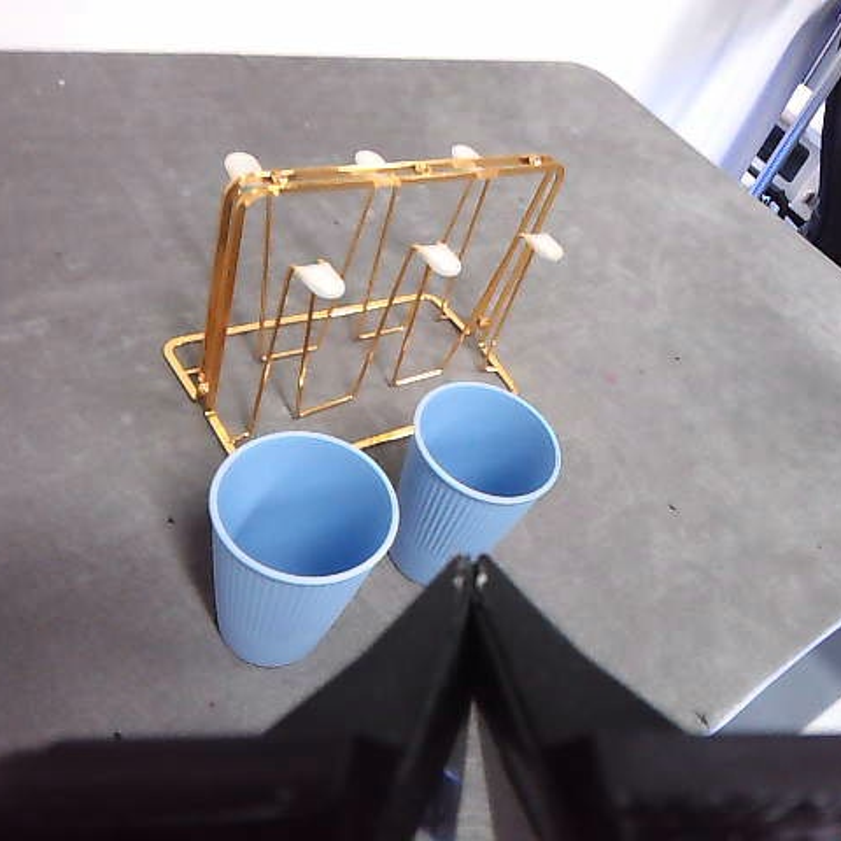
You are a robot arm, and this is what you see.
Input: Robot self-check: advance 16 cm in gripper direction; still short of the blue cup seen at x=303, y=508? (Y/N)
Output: Y
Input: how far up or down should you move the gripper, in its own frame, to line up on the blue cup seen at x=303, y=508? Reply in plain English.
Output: Go 11.3 cm down.
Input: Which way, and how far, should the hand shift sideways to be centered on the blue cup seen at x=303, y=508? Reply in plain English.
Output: Maybe 8.5 cm left.
